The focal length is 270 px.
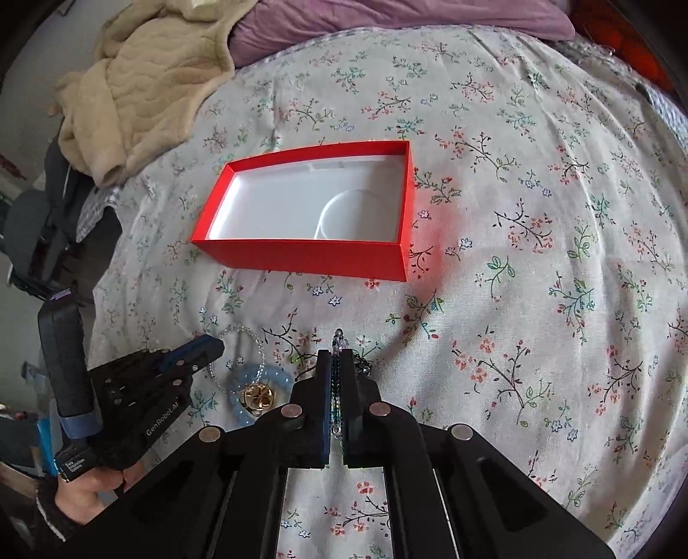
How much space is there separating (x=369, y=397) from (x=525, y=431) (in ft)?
0.44

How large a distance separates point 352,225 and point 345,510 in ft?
0.70

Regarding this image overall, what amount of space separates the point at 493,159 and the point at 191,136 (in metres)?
0.47

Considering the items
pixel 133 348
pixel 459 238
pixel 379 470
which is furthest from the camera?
pixel 133 348

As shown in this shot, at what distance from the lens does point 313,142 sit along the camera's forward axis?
0.27 m

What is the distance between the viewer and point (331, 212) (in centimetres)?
19.8

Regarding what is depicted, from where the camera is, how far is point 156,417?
0.13 meters

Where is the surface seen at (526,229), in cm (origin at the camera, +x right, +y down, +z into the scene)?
(15.3, -4.9, 16.9)

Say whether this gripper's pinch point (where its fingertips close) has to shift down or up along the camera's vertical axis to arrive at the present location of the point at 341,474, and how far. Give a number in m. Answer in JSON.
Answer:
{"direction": "down", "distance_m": 0.097}

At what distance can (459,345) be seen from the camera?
161mm

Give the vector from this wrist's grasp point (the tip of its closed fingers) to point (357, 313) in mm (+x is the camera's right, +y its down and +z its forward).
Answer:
(14, -19, 66)

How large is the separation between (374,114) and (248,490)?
338mm

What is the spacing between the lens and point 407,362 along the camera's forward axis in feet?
0.56

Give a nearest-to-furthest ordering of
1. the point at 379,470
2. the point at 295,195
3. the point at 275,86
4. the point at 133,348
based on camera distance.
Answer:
the point at 379,470 < the point at 295,195 < the point at 133,348 < the point at 275,86

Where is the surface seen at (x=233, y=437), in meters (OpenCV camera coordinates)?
(-0.032, 0.045, 0.068)

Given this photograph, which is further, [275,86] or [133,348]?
[275,86]

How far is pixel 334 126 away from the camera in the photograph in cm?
27.5

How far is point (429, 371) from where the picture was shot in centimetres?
16.5

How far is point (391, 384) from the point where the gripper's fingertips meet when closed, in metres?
0.06

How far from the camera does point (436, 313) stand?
6.73 inches

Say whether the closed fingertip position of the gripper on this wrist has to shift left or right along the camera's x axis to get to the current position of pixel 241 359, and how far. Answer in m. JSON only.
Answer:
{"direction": "left", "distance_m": 0.085}

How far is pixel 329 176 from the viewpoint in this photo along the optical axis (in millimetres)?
207

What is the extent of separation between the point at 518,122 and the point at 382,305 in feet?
0.83

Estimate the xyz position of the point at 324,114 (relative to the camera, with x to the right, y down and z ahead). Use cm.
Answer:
(-1.5, -22.0, 27.9)

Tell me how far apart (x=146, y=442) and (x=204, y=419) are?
0.306 ft

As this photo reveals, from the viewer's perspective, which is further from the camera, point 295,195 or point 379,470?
point 295,195

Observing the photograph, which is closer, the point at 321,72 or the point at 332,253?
the point at 332,253
